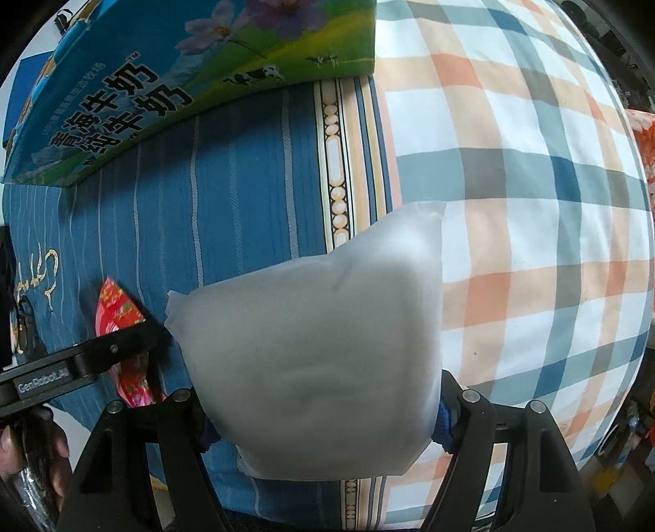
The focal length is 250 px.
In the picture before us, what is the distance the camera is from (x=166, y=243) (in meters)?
0.158

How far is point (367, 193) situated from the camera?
0.131 m

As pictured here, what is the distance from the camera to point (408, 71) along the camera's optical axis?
11.4 centimetres

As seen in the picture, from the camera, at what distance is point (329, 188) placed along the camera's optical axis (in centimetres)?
13.4

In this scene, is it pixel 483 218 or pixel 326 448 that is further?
pixel 483 218

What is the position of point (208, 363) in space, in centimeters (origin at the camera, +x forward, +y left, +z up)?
(7.6, 4.0, -2.9)

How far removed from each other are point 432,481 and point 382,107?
27.4 cm

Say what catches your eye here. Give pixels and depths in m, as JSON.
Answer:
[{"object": "white soft pouch", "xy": [315, 368], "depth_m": 0.074}, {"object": "red snack packet", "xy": [117, 310], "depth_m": 0.154}, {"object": "plaid cloth", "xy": [512, 183], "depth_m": 0.115}]

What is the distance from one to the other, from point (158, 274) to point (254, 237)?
0.089 meters

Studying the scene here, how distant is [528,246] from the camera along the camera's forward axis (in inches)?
4.68

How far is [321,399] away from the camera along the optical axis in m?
0.074

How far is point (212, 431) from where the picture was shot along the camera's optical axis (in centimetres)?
7.2

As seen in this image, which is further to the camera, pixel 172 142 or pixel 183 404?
pixel 172 142

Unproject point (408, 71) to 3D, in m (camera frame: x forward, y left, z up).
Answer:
(0.114, -0.053, 0.131)

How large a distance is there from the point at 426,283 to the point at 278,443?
0.246 feet

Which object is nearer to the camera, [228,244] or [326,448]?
[326,448]

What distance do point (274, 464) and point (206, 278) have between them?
4.77 inches

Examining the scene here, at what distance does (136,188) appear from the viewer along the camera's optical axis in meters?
0.156
